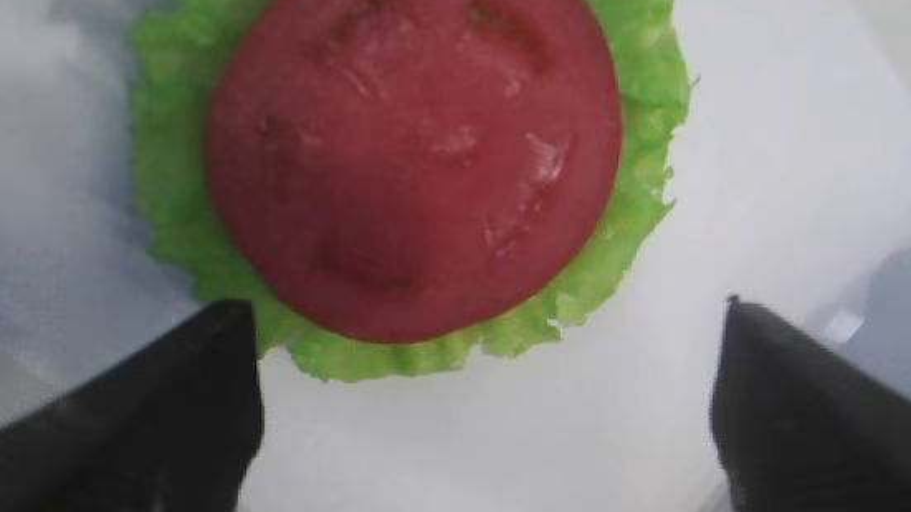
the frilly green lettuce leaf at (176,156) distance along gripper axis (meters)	0.035
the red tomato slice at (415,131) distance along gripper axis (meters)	0.044
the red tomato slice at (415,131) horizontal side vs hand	left
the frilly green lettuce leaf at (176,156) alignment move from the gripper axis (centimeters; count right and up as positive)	[-5.7, 2.1]
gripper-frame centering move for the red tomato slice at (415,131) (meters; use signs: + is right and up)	[-0.014, 0.023]
